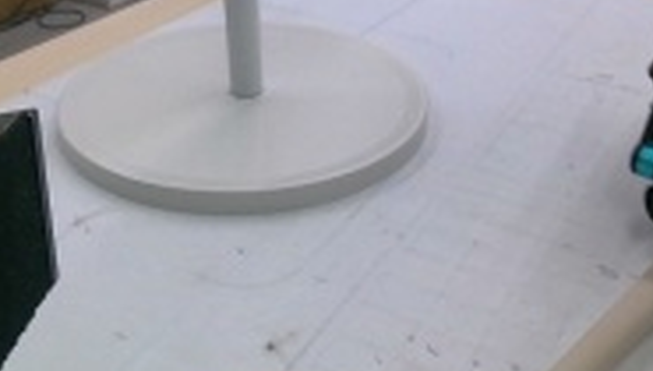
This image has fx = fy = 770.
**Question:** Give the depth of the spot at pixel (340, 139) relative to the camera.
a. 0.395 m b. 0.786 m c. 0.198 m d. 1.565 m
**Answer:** a. 0.395 m

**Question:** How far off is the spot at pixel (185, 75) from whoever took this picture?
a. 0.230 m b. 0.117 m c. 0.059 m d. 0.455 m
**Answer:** d. 0.455 m

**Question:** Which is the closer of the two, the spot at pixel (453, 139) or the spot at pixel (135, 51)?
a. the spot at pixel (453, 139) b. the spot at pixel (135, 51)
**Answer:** a. the spot at pixel (453, 139)

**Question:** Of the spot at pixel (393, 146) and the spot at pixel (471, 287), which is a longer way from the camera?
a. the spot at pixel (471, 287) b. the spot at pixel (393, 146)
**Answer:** b. the spot at pixel (393, 146)

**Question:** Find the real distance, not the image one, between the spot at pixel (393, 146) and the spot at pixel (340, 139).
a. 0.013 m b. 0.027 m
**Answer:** b. 0.027 m

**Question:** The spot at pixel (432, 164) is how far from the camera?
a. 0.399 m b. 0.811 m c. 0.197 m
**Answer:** a. 0.399 m

